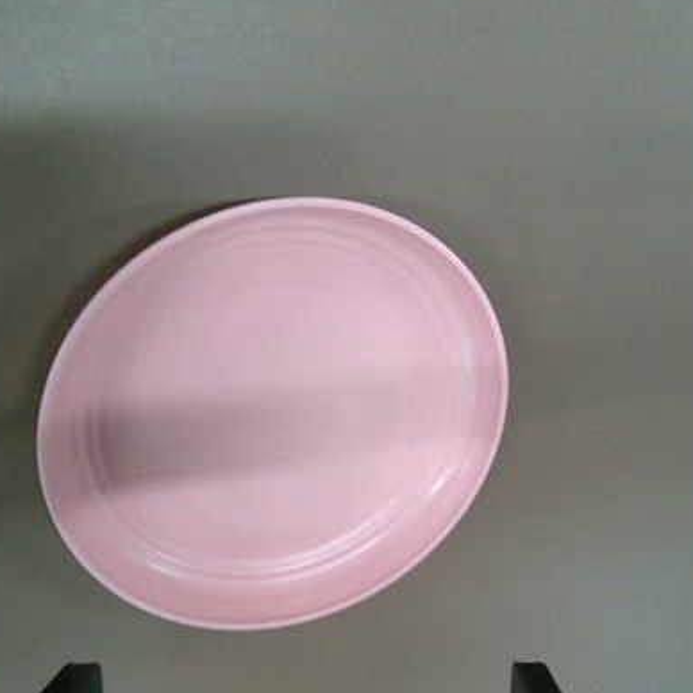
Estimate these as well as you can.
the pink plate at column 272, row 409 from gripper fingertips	6.1 in
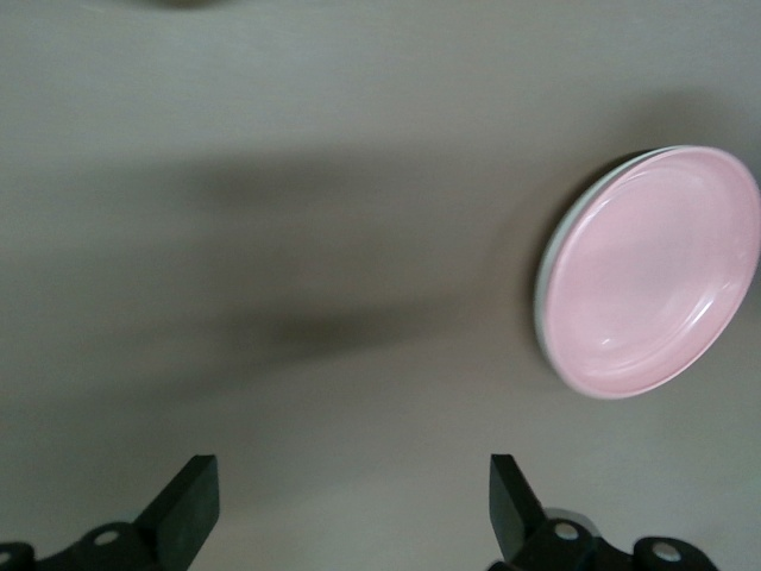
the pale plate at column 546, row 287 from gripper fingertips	8.4 in
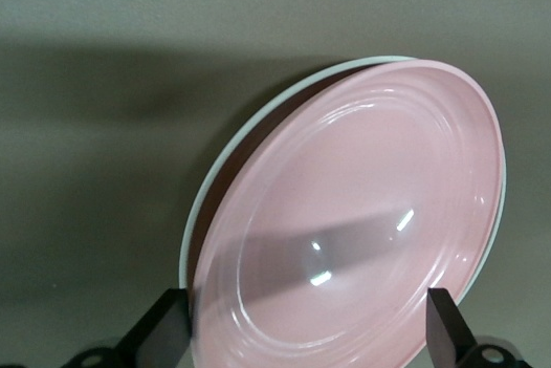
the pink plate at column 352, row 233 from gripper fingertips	2.3 in
